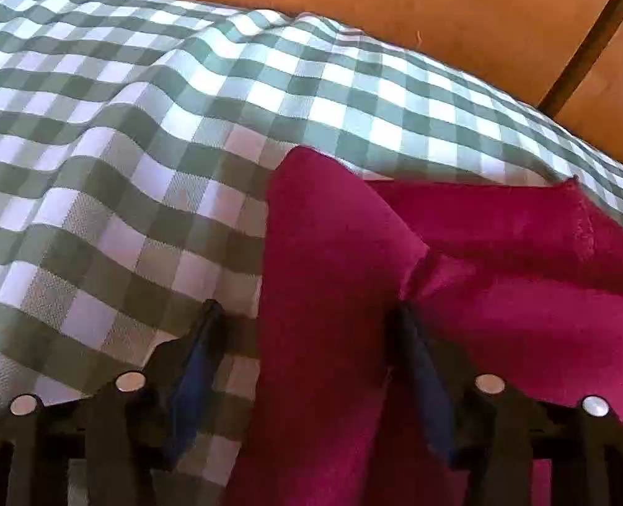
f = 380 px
Measured from the camera, is the spot at pixel <175, 488> farther than the spot at pixel <116, 158>? Answer yes or no. Answer: no
Along the viewing direction, how far away is the spot at pixel <268, 95>? Tell me briefly. Answer: 0.164 m or so.
Please estimate how far the spot at pixel <468, 325> lies from the spot at pixel <18, 186>. Answer in a sentence. Answer: That's roughly 0.171 m.
